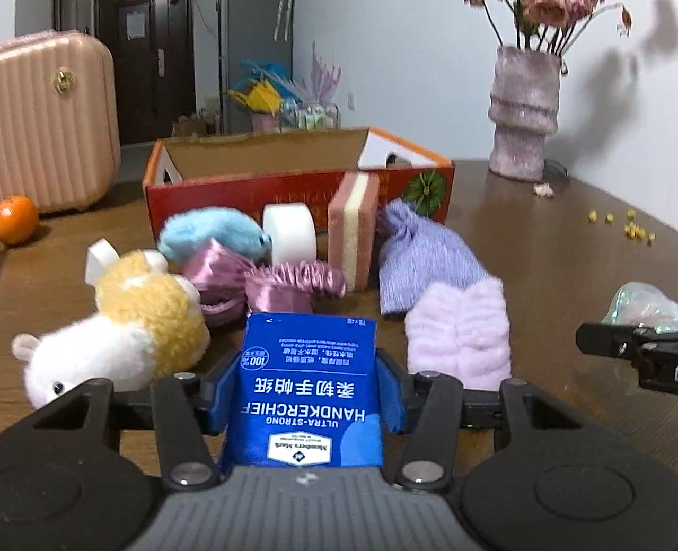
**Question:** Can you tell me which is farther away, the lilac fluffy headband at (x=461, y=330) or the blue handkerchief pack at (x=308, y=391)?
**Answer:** The lilac fluffy headband

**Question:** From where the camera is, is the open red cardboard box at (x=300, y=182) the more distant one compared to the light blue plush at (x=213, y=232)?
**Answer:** Yep

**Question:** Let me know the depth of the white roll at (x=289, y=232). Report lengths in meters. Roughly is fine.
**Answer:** Approx. 0.30 m

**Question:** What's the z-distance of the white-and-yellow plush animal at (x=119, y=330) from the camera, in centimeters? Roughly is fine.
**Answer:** Approx. 18 cm

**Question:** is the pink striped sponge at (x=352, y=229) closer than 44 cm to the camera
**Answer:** Yep

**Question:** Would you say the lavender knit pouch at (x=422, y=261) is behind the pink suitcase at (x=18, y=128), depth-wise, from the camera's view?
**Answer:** Nope

